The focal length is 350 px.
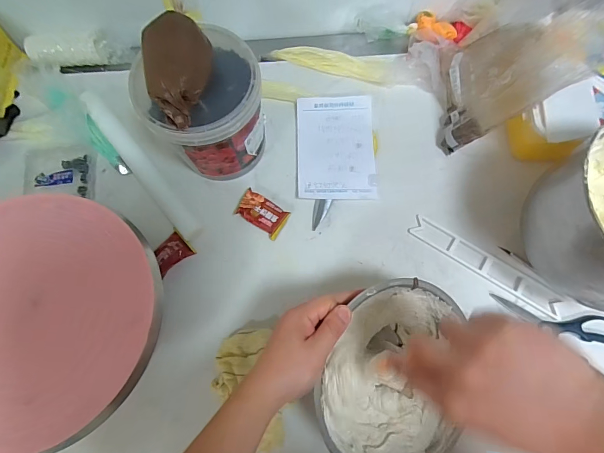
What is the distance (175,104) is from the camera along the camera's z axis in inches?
16.33

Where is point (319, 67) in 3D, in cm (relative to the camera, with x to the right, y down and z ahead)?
(3.1, -29.0, 64.5)

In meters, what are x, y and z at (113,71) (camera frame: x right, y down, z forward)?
(-0.368, -0.301, 0.690)

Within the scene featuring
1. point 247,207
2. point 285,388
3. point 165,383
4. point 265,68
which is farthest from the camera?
point 265,68

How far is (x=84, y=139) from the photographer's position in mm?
601

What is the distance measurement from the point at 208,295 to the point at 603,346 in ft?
1.90

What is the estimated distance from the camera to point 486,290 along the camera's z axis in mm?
538

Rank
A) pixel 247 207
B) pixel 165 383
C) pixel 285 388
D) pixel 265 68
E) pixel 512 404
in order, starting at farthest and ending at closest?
1. pixel 265 68
2. pixel 247 207
3. pixel 165 383
4. pixel 285 388
5. pixel 512 404

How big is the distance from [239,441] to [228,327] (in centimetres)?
22.0

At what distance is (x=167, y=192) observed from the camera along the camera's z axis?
58.5 cm

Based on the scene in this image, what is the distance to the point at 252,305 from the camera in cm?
54.7

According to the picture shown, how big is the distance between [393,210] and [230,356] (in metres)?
0.34

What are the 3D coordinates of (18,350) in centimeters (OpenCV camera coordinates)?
(-31.2, 13.7, 39.0)

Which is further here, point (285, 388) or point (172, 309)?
point (172, 309)

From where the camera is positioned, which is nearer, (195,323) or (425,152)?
(195,323)

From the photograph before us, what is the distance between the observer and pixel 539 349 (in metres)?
0.23

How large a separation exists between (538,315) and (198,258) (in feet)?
1.70

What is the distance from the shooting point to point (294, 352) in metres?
0.36

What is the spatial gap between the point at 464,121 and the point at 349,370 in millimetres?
417

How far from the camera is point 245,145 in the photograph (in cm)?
52.0

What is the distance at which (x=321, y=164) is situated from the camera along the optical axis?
59.5cm

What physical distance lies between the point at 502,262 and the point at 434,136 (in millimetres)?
236
